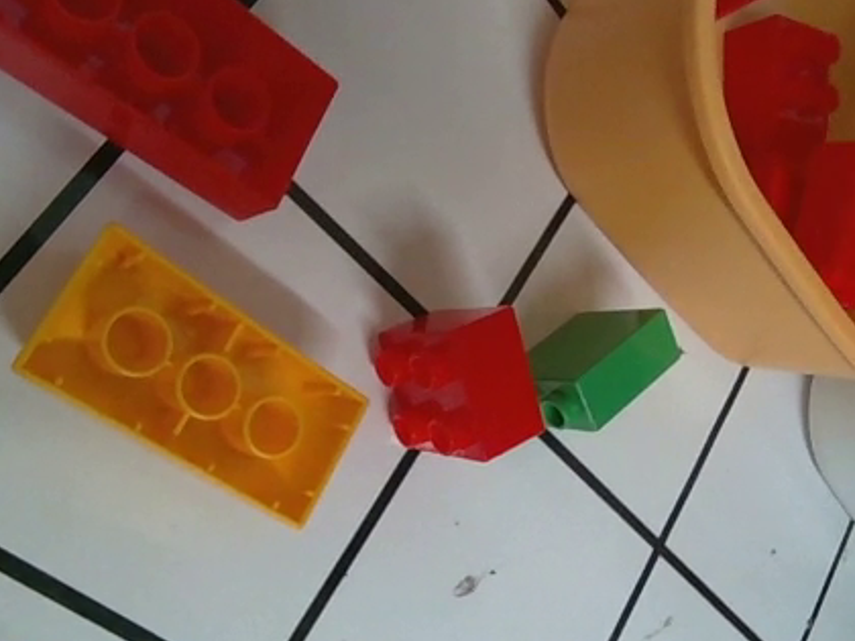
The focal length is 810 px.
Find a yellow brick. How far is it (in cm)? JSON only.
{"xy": [198, 371], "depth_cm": 15.7}
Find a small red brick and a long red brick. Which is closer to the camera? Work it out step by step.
Small red brick: at (457, 381), depth ≈ 18.0 cm
Long red brick: at (137, 45), depth ≈ 14.6 cm
Comparison: 14.6 < 18.0
Closer: long red brick
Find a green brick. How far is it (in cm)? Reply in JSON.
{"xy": [605, 367], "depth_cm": 20.3}
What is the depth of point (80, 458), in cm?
16.3
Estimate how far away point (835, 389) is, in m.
0.294
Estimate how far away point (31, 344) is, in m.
0.136
